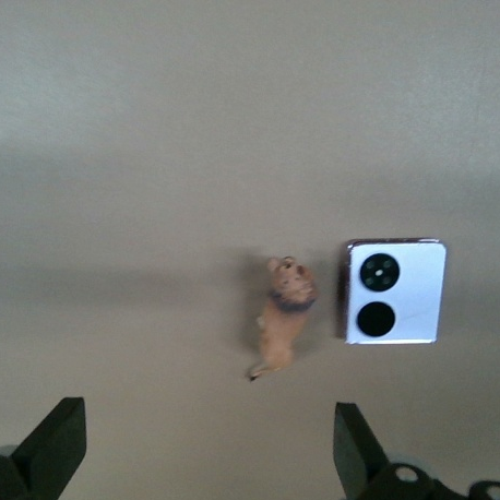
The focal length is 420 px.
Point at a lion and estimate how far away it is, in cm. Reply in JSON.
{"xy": [293, 294], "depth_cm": 27.8}
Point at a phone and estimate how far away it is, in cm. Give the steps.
Location: (392, 277)
Edges: (392, 239), (392, 343)
Span in pixels = 343 - 239 = 104 px
True span ~ 8.6 cm
Depth = focal length * true span / span in pixels = 420 * 8.6 / 104 = 34.7 cm
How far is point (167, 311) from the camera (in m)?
0.360
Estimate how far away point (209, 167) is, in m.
0.325
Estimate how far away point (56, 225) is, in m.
0.342
